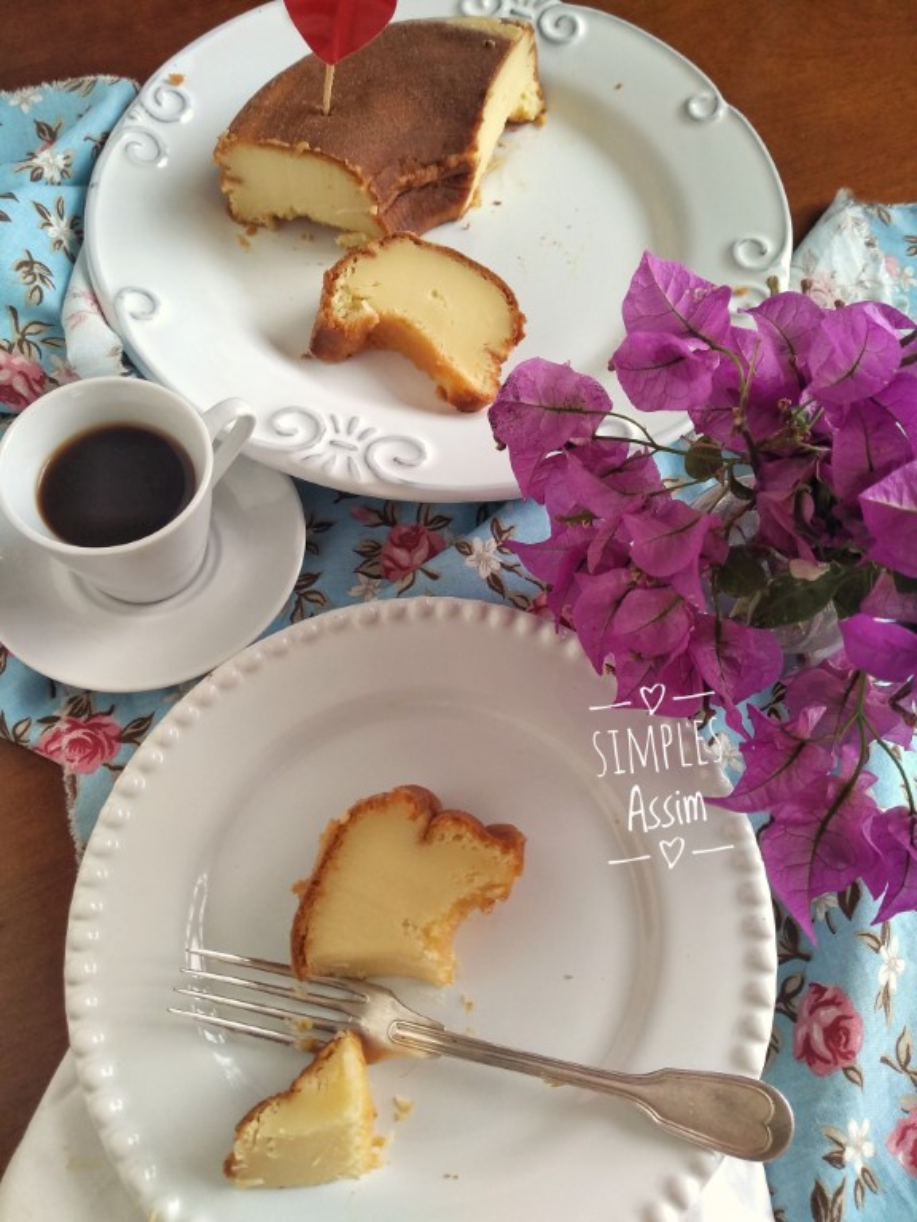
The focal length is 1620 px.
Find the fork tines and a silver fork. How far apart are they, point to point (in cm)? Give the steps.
Fork tines: at (293, 1017), depth ≈ 49.8 cm
Silver fork: at (413, 1033), depth ≈ 49.1 cm
Offset in the image plane ≈ 3.7 cm
Depth offset = 49.8 - 49.1 = 0.7 cm
Straight-line distance = √(offset in the image plane² + depth offset²) = √(3.7² + 0.7²) = 3.8 cm
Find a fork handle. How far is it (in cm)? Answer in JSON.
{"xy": [656, 1093], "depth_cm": 47.5}
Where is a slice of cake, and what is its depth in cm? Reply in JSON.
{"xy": [382, 129], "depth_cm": 67.1}
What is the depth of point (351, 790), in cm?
53.5
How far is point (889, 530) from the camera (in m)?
0.379
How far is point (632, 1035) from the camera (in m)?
0.495
